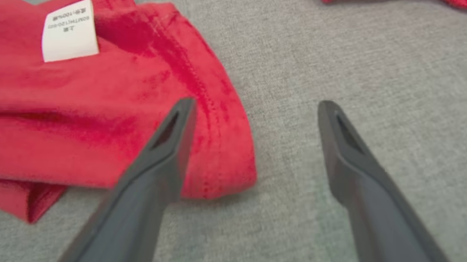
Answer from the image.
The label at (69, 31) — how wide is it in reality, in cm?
2.7 centimeters
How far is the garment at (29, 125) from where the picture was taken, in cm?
13.1 centimeters
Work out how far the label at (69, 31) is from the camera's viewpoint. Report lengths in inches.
6.0 inches
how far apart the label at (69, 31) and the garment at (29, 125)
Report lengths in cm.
5.0 centimeters
